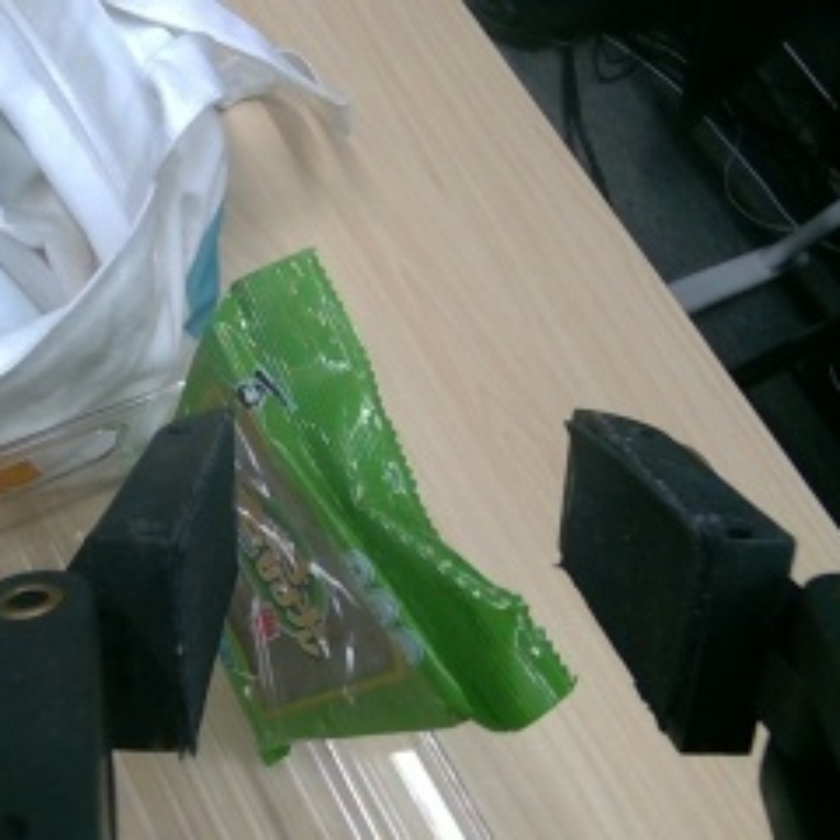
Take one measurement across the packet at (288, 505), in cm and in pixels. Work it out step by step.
Actual size ≈ 10.2 cm
Edges: (198, 359), (428, 731)
Size in the image = √((428 − 198)² + (731 − 359)²) = 437 px
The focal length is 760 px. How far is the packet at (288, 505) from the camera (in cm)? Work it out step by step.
Distance from the camera = focal length × actual size ÷ size in the image = 760 × 10.2 ÷ 437 = 17.7 cm
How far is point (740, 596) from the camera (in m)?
0.073
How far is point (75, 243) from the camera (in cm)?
29.5
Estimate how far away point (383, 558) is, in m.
0.164
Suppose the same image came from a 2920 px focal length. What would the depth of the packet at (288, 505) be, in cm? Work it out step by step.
Distance from the camera = focal length × actual size ÷ size in the image = 2920 × 10.2 ÷ 437 = 68.2 cm
